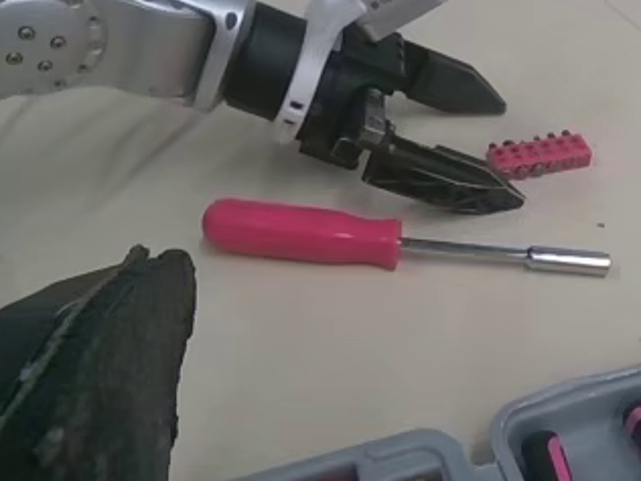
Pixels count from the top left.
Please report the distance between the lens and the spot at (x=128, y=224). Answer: Roughly 37.7 centimetres
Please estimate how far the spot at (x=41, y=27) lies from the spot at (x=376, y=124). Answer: Roughly 13.2 centimetres
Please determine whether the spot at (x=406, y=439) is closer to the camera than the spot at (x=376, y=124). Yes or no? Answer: Yes
